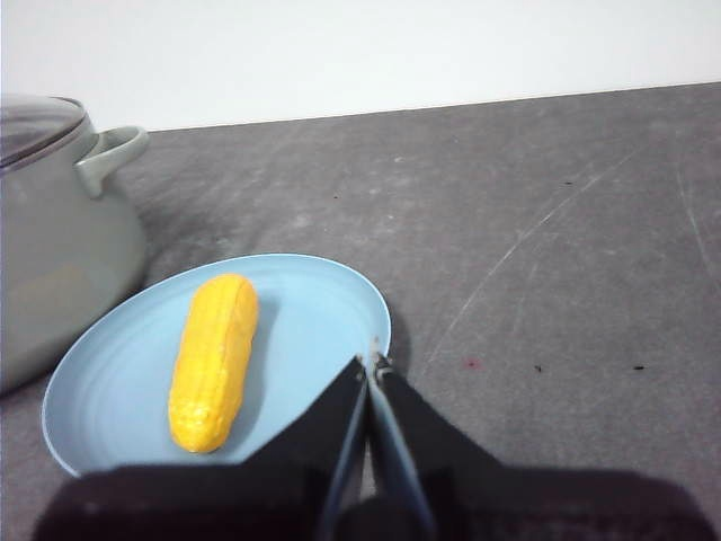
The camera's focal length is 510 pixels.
Q1. If this were one lens of a stereo pair, which would show the larger disparity between left and right images: the corn near (211, 363) or the lid near (43, 113)?
(A) the lid
(B) the corn
A1. B

Q2. Would the pot near (73, 239) be on the right or left hand side of a person looking over the camera's shoulder?
(A) right
(B) left
A2. B

Q3. If one arm comes in from the left edge of the photo and another from the right, which arm is farther from the corn near (211, 363), right or left?
(A) right
(B) left
A3. A

